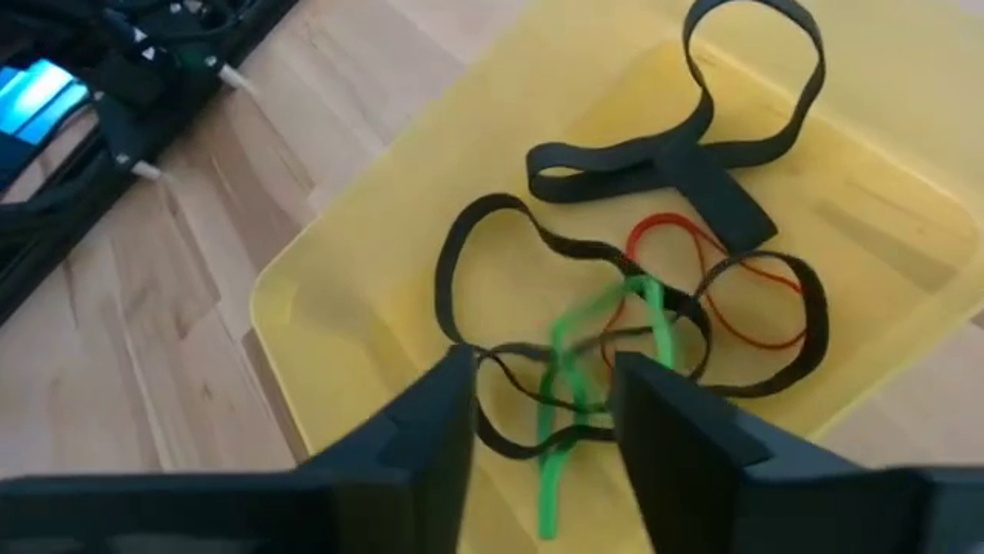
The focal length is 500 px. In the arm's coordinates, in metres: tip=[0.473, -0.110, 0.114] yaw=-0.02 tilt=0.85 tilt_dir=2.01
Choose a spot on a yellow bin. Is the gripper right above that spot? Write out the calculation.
Yellow bin: pixel (869, 197)
Where the gripper would land: (651, 416)
Error right in the image: about 0.092 m
Error up in the image: about 0.080 m
Image right, in the arm's axes = (cos(yaw), sin(yaw)) = (cos(-0.02), sin(-0.02)) = (1.000, -0.020)
Image up, in the arm's axes = (-sin(yaw), cos(yaw)) = (0.020, 1.000)
Move = error right * image right + error up * image up = 0.092 * (1.000, -0.020) + 0.080 * (0.020, 1.000) = (0.094, 0.078) m
Target = tip + move = (0.473, -0.110) + (0.094, 0.078) = (0.567, -0.032) m
Distance to move = sqrt(0.094^2 + 0.078^2) = 0.122 m
Lined up (within 0.02 m)? 0.122 >= 0.02, so no
